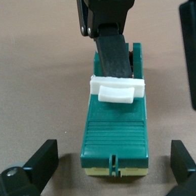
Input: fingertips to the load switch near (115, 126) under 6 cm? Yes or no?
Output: Yes.
